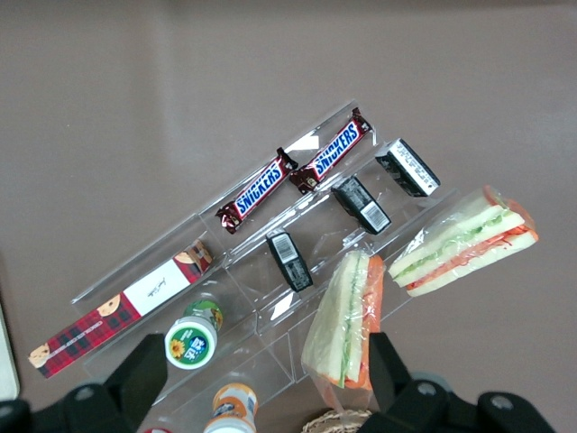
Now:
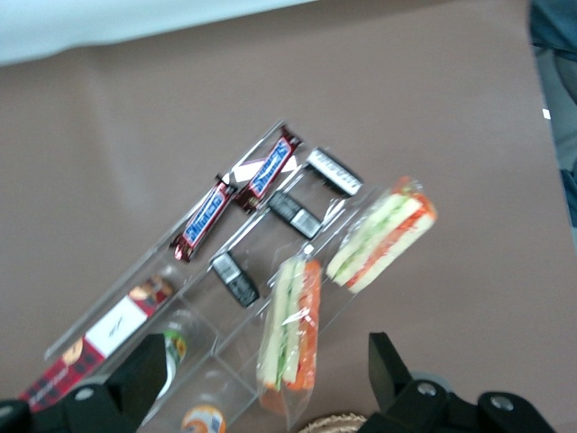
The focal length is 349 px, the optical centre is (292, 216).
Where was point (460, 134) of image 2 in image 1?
[531, 149]
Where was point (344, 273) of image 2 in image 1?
[409, 275]
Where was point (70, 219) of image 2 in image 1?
[116, 167]
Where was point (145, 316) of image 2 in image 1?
[189, 282]
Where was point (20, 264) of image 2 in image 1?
[57, 205]
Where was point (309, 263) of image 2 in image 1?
[373, 259]
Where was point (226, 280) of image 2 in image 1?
[282, 260]
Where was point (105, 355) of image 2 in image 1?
[141, 314]
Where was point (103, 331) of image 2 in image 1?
[142, 290]
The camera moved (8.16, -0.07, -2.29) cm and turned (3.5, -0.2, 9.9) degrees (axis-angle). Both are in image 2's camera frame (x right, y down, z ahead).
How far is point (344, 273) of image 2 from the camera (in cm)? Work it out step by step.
Same point in image 1: (409, 275)
Lens distortion: small
Corrected for the turn = (409, 275) rotated by (-3.5, 0.2, -9.9) degrees = (422, 276)
Shift in x = 422 - 344 = 78 px
Pixels from centre = 422 - 292 = 130 px
Depth = (focal length × move right - pixels from centre × move ahead) / shift = (349 × 8.16 - 130 × (-2.29)) / 78 = (2847.84 - (-297.7)) / 78 = 3145.54 / 78 = 40.3 cm
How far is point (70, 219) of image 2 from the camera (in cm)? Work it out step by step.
Same point in image 1: (116, 167)
Lens distortion: small
Corrected for the turn = (116, 167) rotated by (-3.5, 0.2, -9.9) degrees = (114, 219)
Shift in x = 114 - 70 = 44 px
Pixels from centre = 114 - 292 = -178 px
Depth = (focal length × move right - pixels from centre × move ahead) / shift = (349 × 8.16 - (-178) × (-2.29)) / 44 = (2847.84 - 407.62) / 44 = 2440.22 / 44 = 55.5 cm
